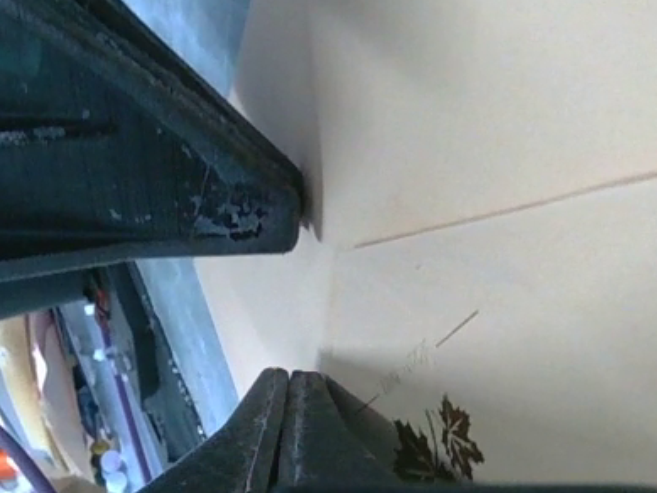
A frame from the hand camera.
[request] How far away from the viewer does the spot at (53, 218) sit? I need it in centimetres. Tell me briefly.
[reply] Relative to the camera, the spot at (53, 218) sits at a depth of 12.4 centimetres.
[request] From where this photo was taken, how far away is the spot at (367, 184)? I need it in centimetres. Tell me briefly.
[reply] Seen from the camera, the spot at (367, 184) lies at a depth of 11.1 centimetres.
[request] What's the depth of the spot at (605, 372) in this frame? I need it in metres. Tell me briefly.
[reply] The spot at (605, 372) sits 0.073 metres from the camera.
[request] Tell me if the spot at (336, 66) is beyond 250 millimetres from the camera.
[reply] No.
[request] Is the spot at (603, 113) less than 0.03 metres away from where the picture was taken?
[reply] No.
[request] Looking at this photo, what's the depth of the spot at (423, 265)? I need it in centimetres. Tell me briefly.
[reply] The range from the camera to the spot at (423, 265) is 10.2 centimetres.
